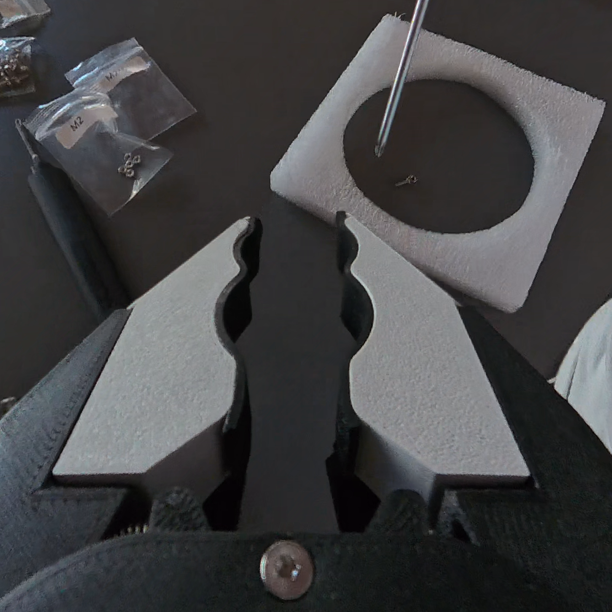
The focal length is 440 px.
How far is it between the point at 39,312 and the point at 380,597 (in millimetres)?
180

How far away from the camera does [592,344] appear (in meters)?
0.349

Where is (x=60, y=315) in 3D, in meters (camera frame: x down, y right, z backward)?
(0.002, -0.101, -0.184)

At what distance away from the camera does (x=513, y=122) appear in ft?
0.698

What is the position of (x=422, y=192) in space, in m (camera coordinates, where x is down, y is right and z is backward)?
(-0.055, 0.054, -0.202)

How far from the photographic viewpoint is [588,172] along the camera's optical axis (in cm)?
20.5

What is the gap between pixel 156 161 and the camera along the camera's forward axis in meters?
0.204

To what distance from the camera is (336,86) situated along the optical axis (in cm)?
20.4

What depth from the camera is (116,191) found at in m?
0.199

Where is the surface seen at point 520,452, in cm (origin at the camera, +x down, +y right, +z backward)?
(2.1, 3.2, -6.9)

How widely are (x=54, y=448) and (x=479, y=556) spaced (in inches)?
2.38

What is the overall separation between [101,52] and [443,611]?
0.269m

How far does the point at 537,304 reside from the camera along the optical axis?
7.36 inches

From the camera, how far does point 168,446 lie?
0.229 feet

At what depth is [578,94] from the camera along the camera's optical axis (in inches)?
8.00
